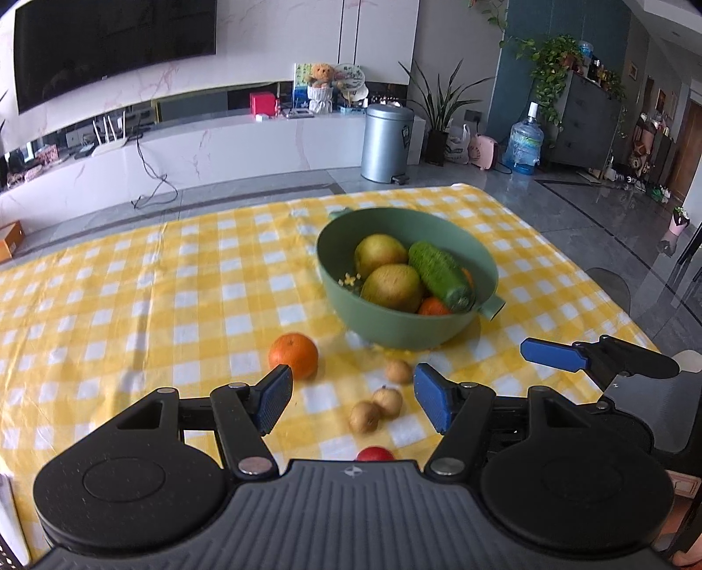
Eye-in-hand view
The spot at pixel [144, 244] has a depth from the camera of 0.45 m.
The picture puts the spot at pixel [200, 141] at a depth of 1.38 m.
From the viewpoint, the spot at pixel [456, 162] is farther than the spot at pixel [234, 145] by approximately 0.60 m.
